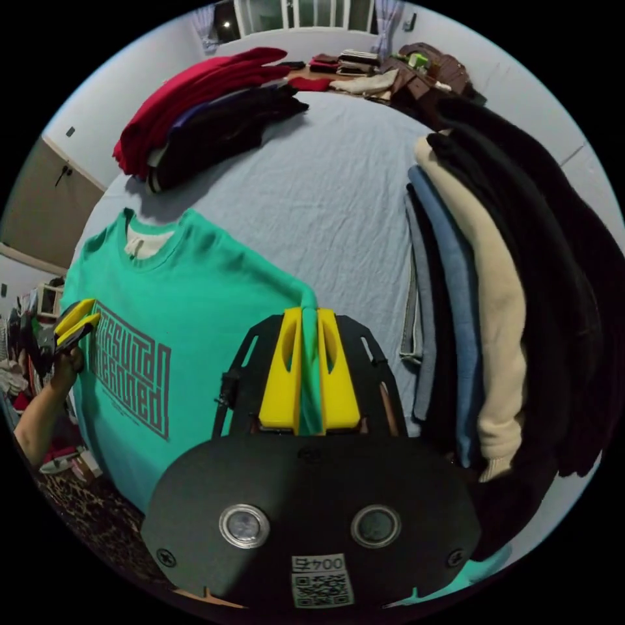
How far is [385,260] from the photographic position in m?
0.19

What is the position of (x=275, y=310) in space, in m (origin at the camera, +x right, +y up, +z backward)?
(-0.037, 0.007, -0.182)

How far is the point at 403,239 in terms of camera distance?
19.5 centimetres

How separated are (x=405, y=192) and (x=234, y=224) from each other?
0.24m

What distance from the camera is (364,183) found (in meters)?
0.20

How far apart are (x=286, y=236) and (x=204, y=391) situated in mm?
204

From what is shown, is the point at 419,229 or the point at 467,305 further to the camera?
the point at 419,229

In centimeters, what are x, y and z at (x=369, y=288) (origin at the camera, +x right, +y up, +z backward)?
(6.3, 3.2, -19.1)

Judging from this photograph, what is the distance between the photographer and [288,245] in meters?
0.20

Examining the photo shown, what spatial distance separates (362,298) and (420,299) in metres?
0.07

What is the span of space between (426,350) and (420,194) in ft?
0.56

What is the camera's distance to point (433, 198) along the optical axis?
13.4 cm

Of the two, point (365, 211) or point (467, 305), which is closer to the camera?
point (467, 305)

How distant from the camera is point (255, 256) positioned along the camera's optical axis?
0.18 metres

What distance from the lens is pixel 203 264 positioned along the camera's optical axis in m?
0.19

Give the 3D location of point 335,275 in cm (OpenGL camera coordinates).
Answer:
(2.5, 4.5, -19.2)

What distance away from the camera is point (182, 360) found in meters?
0.18

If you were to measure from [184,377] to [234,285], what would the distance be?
12.6 centimetres

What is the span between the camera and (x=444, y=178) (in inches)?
4.16

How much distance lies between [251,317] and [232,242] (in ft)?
0.29

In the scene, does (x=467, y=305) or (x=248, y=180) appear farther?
(x=248, y=180)
